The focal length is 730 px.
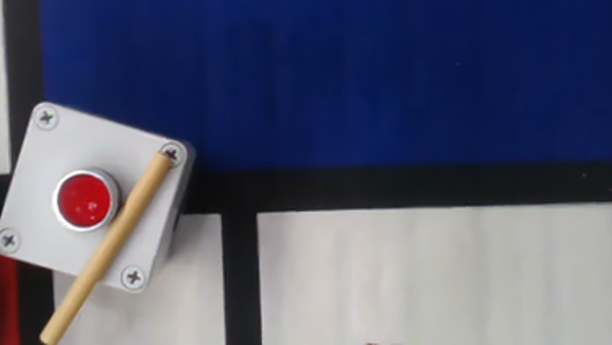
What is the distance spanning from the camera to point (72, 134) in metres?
0.338

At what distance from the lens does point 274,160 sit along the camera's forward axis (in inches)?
16.71

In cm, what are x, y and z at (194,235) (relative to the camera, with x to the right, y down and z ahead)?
(-6.5, 3.6, 42.4)

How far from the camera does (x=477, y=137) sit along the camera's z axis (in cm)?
43.0

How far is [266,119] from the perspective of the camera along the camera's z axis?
0.423 m

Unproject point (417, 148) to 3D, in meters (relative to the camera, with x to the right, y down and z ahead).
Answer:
(0.064, -0.014, 0.428)

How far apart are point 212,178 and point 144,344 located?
0.338 feet

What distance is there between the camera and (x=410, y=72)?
0.427 metres

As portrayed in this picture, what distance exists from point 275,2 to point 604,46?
192 millimetres

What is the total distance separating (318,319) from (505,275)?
0.365 ft

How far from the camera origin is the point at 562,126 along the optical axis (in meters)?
0.433

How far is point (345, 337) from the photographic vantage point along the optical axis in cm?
43.0

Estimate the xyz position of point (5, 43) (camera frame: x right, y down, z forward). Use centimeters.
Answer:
(-17.2, -7.4, 41.4)

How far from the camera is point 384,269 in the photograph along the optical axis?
0.430m

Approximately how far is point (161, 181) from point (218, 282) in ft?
0.340

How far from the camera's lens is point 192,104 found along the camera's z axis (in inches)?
16.56

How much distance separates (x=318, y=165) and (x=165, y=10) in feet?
0.412

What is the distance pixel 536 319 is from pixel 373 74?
0.559ft
